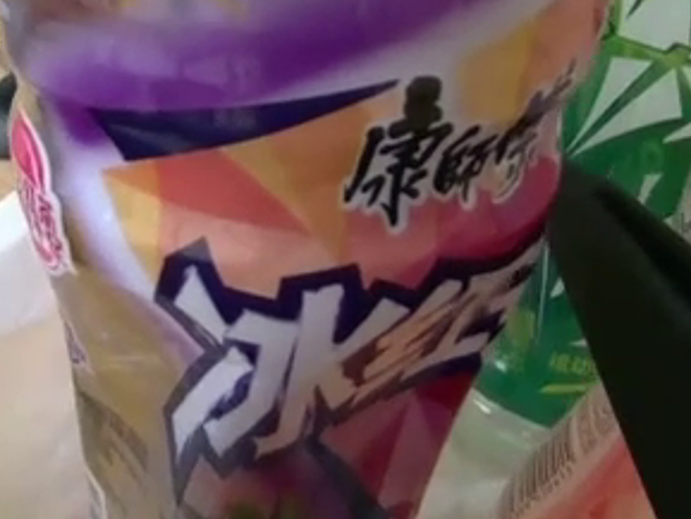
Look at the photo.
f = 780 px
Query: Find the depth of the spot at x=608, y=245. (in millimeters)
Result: 112 mm
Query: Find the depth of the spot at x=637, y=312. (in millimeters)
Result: 106 mm
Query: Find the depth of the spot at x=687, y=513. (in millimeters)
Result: 98 mm
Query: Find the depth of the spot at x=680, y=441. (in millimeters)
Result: 99 mm
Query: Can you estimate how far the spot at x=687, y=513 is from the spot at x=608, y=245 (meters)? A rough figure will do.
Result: 0.03 m
